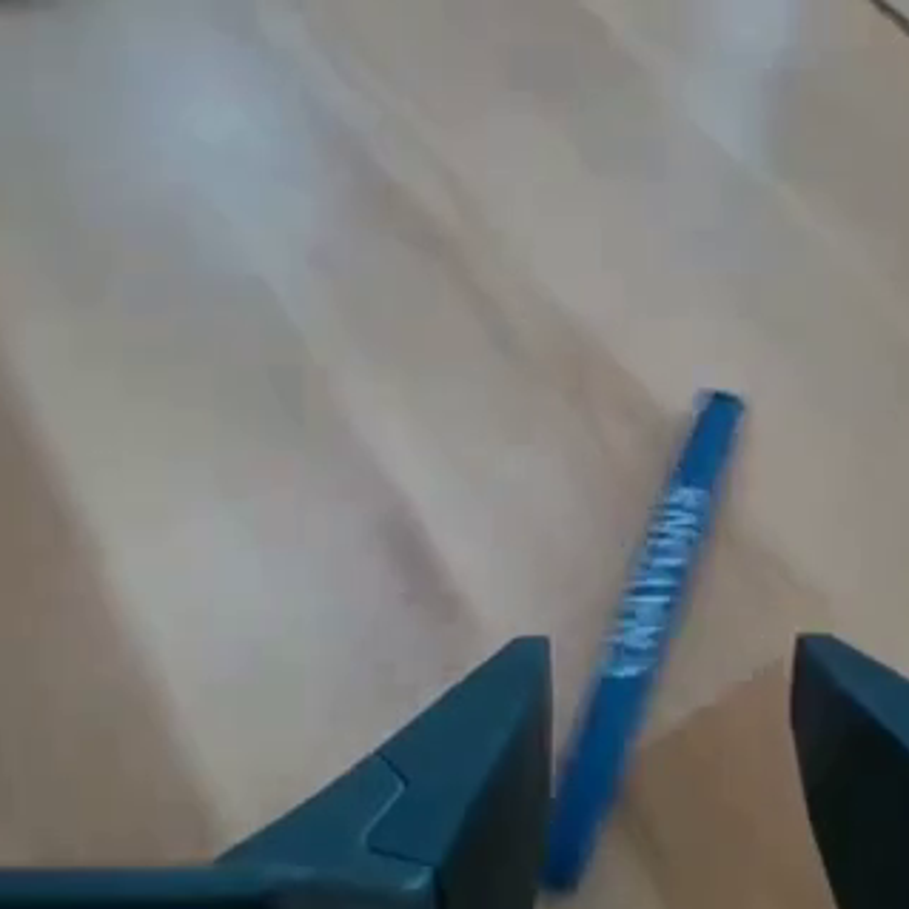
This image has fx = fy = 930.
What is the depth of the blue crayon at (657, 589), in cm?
14.0
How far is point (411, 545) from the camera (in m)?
0.142
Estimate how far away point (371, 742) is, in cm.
12.8
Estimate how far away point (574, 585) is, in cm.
14.0
